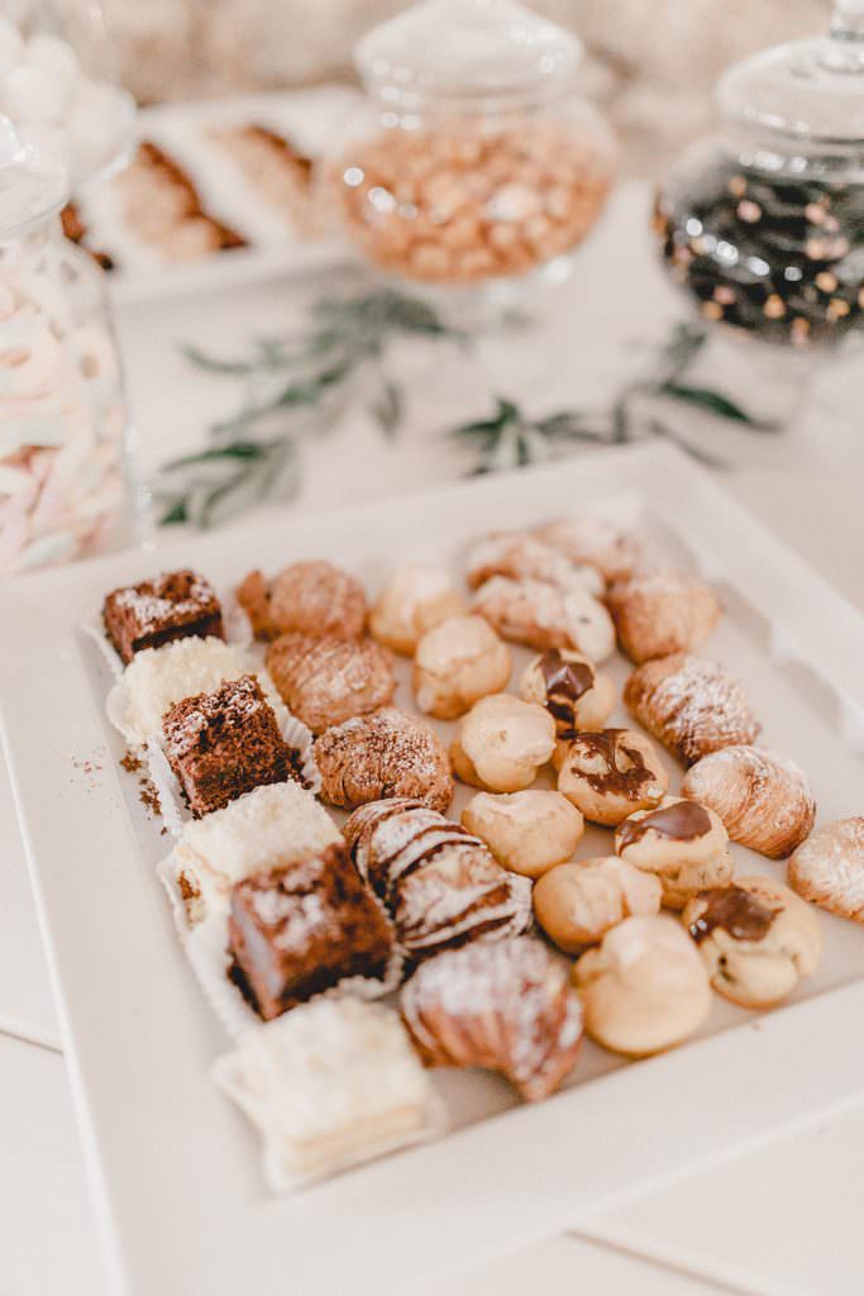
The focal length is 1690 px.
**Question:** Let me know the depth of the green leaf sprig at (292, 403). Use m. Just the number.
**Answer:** 0.716

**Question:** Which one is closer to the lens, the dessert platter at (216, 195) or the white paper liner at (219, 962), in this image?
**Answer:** white paper liner

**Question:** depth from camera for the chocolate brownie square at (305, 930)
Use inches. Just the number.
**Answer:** 16.2

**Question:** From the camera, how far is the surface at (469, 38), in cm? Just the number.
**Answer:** 67.6

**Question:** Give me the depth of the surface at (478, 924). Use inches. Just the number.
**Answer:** 17.1

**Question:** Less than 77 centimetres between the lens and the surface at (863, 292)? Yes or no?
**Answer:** yes

